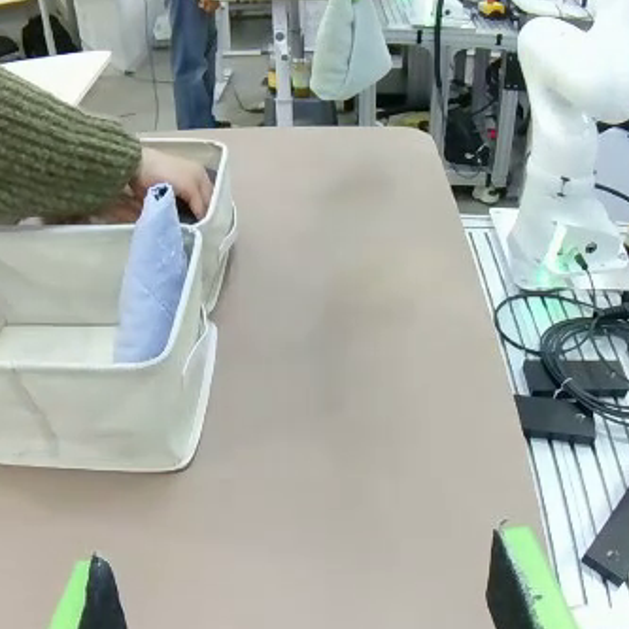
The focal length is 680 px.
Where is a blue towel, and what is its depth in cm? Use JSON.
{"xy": [152, 286], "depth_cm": 64.5}
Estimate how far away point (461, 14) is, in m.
2.30
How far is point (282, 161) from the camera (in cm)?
108.0
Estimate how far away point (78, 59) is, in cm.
165.8
